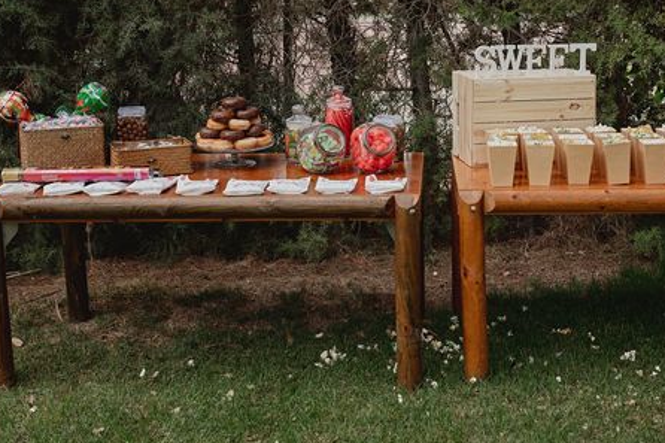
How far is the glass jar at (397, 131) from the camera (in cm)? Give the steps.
Edge pixels: (373, 116), (402, 155)
Actual size ≈ 20.0 cm
Size in the image = sqrt((402 - 373)^2 + (155 - 116)^2) = 49 px
Focal length ≈ 900 px
Depth = focal length * actual size / size in the image = 900 * 20.0 / 49 = 367.3 cm
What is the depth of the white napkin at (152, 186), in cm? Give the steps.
Edge pixels: (127, 186), (175, 185)
Actual size ≈ 17.7 cm
Size in the image = sqrt((175 - 127)^2 + (186 - 185)^2) = 48 px
Depth = focal length * actual size / size in the image = 900 * 17.7 / 48 = 331.9 cm
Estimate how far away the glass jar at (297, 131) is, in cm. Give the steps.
Edge pixels: (306, 111), (286, 155)
Actual size ≈ 20.3 cm
Size in the image = sqrt((306 - 286)^2 + (155 - 111)^2) = 48 px
Depth = focal length * actual size / size in the image = 900 * 20.3 / 48 = 380.6 cm
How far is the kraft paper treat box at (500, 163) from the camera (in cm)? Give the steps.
Edge pixels: (502, 133), (502, 187)
Actual size ≈ 19.8 cm
Size in the image = 187 - 133 = 54 px
Depth = focal length * actual size / size in the image = 900 * 19.8 / 54 = 330.0 cm
